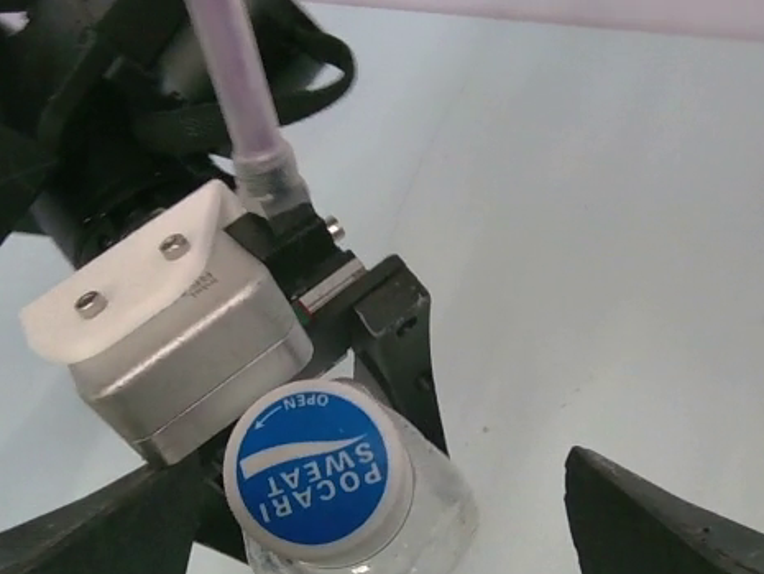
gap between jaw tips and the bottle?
1.8 inches.

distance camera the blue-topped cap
4.0 inches.

